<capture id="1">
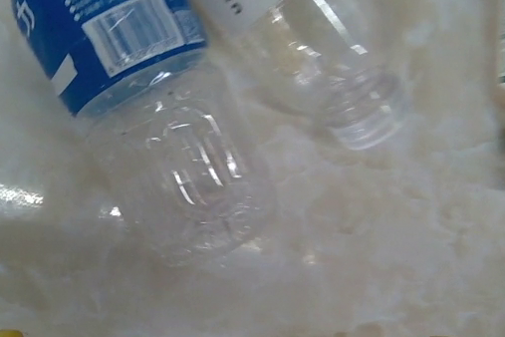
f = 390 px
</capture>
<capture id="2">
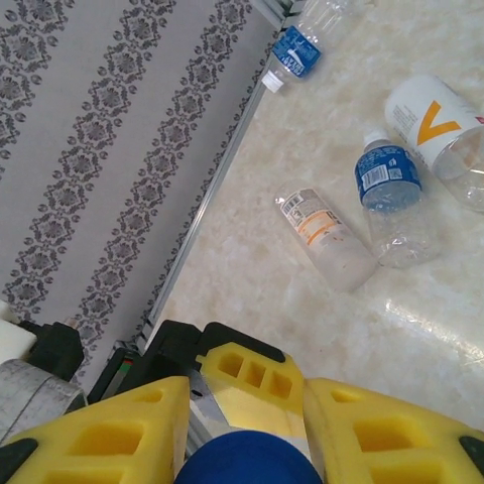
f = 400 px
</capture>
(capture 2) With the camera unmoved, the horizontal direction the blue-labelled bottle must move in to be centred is left.
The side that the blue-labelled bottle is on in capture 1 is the left.
